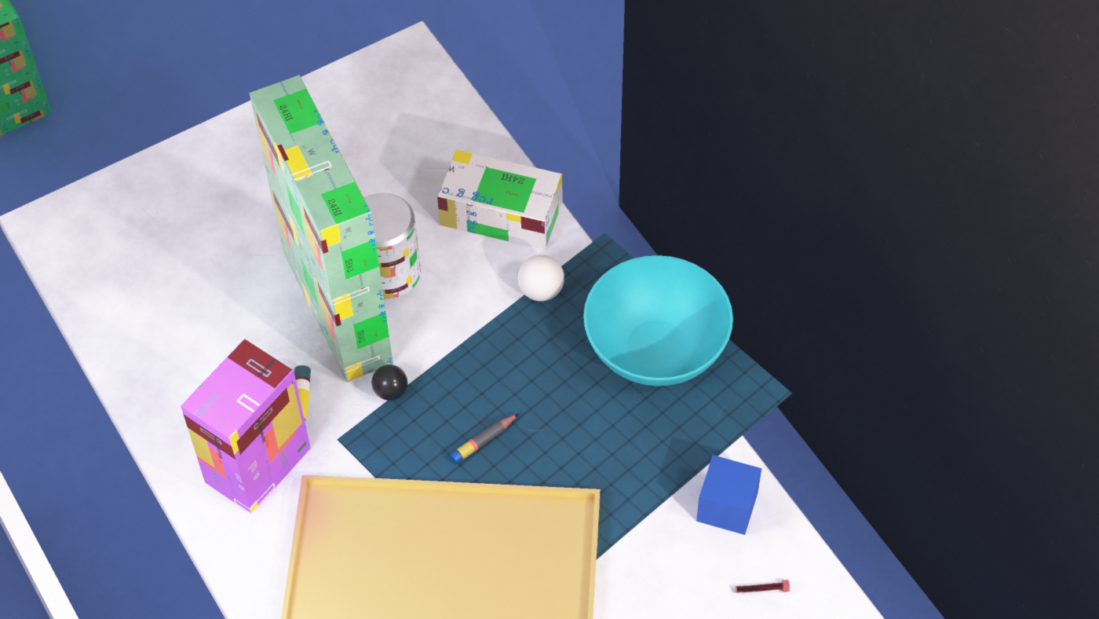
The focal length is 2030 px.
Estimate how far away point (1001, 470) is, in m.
2.41
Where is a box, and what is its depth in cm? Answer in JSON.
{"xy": [500, 199], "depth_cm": 231.7}
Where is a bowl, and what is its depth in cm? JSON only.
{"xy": [658, 320], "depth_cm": 228.8}
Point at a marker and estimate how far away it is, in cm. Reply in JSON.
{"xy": [481, 439], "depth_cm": 219.5}
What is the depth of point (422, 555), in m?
2.13
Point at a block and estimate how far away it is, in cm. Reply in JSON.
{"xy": [728, 494], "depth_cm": 210.8}
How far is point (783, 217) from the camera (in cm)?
263.3
